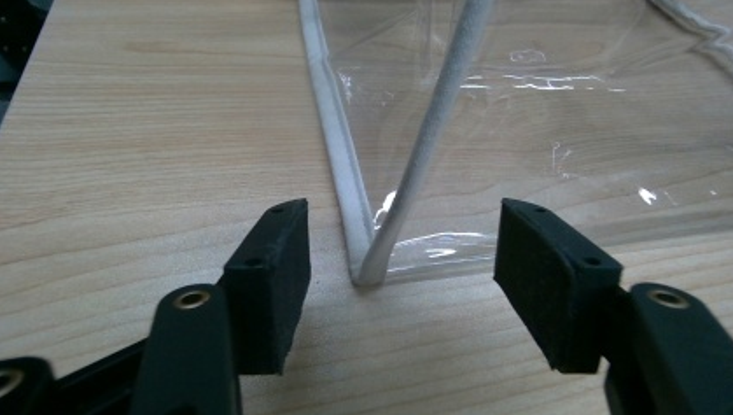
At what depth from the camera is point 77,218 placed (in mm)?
166

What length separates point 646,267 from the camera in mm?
207

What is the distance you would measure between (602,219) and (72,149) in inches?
11.49

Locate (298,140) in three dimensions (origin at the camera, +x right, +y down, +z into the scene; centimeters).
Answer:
(-4.0, -3.9, 22.4)

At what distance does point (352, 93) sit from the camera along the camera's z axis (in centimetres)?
26.1

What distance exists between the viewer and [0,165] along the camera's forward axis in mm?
175

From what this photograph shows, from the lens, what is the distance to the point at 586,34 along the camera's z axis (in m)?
0.373

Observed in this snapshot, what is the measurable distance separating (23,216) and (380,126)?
0.611 ft

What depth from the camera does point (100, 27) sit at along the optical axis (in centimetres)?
24.8

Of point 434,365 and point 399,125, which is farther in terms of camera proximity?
point 399,125

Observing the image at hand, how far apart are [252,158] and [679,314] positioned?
0.190m

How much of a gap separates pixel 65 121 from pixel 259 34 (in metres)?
0.143

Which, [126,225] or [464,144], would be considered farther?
[464,144]

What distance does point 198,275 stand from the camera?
0.532 ft

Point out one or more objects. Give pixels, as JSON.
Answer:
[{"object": "stiffer white piping", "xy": [373, 253]}]

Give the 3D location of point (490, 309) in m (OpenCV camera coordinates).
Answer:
(0.058, 0.048, 0.178)

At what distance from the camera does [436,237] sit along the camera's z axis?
196 millimetres
